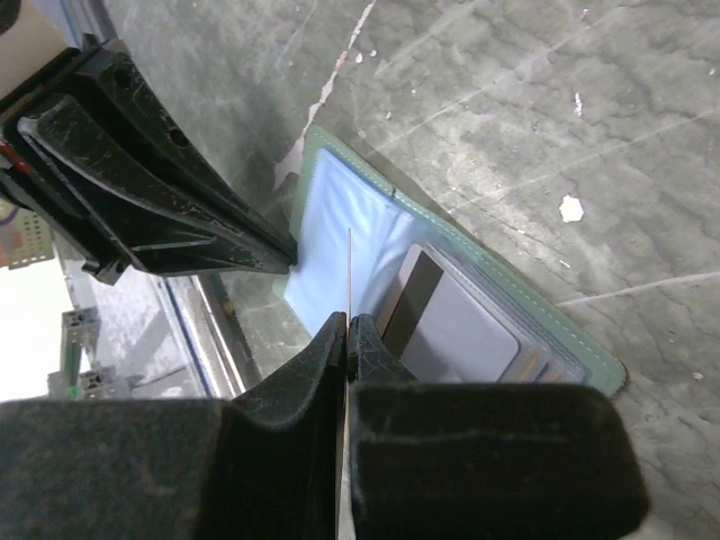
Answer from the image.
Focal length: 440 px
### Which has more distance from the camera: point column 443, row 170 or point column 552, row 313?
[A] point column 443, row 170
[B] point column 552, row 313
[A]

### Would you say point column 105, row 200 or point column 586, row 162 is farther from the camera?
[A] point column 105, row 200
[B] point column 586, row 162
[A]

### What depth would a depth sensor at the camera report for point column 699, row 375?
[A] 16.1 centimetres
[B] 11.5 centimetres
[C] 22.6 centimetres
[B]

